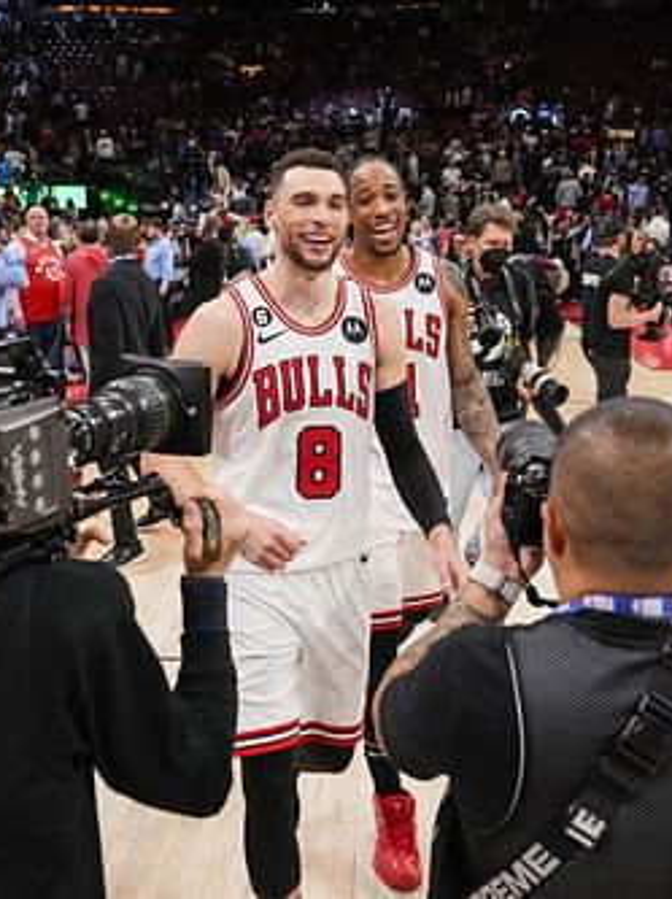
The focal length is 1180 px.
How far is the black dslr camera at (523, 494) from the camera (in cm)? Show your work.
Edges: (533, 420), (514, 553)
True size ≈ 20.4 cm
Size in the image = sqrt((533 - 514)^2 + (553 - 420)^2) = 134 px
Depth = focal length * true size / size in the image = 1180 * 20.4 / 134 = 179.6 cm
